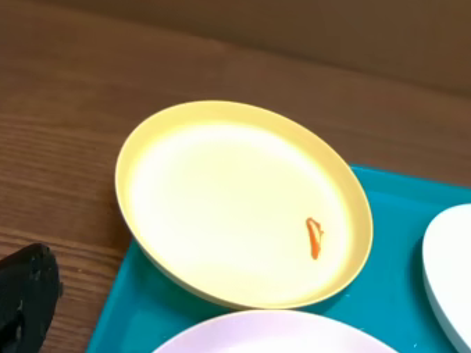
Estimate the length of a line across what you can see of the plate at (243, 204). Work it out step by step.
True span ≈ 17.7 cm
Edges: (120, 204), (367, 204)
Apparent span = 367 − 120 = 247 px
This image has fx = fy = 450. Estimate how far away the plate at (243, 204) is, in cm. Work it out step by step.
Distance = focal length × true span ÷ apparent span = 450 × 17.7 ÷ 247 = 32.2 cm
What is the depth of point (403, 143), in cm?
47.8
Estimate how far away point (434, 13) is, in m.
0.581
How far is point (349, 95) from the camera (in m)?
0.551
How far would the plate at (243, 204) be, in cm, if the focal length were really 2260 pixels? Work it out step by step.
Distance = focal length × true span ÷ apparent span = 2260 × 17.7 ÷ 247 = 162.0 cm
